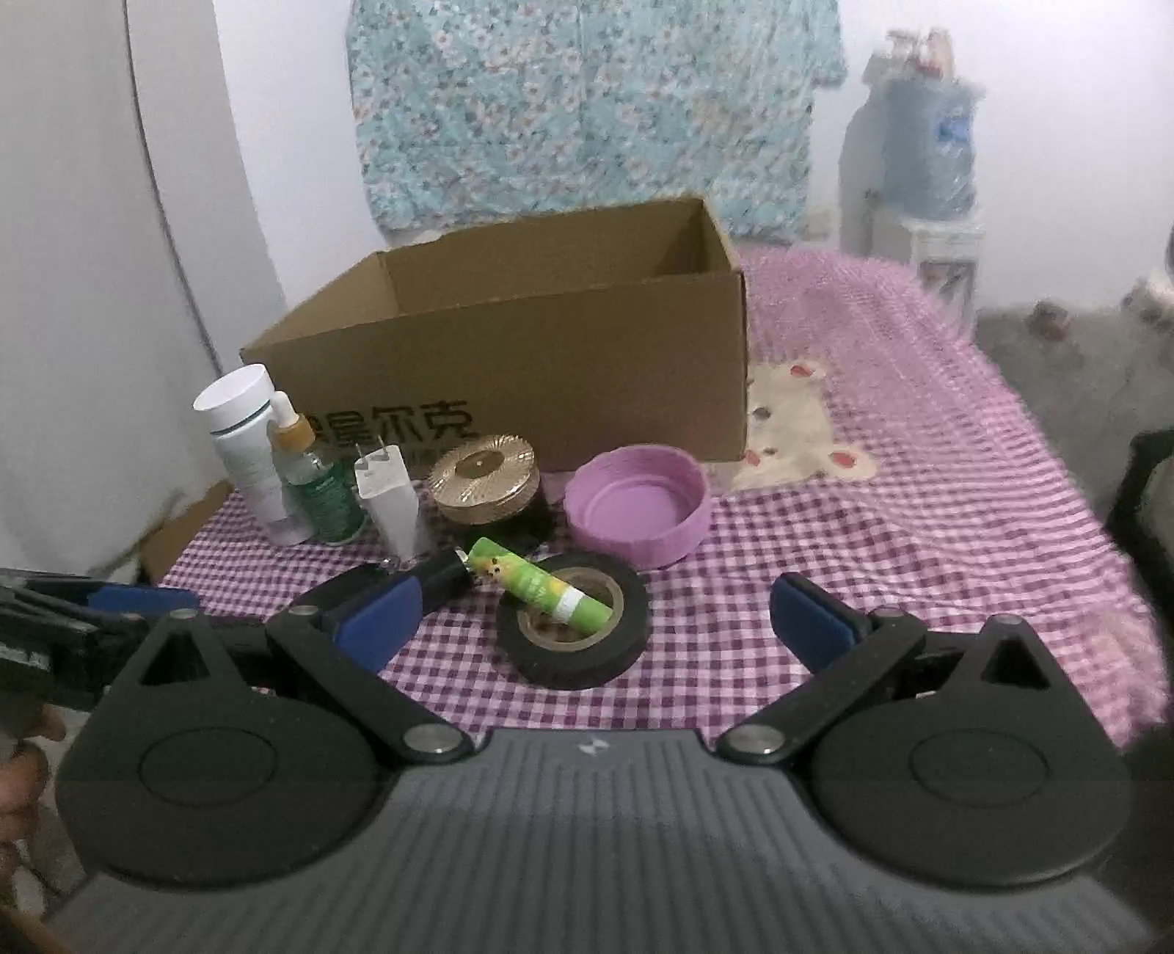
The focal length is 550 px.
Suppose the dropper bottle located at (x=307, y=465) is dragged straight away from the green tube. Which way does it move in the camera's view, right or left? left
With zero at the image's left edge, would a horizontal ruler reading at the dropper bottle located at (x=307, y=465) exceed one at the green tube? no
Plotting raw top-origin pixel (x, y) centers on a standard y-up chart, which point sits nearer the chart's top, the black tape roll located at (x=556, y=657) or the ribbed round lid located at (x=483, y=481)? the black tape roll
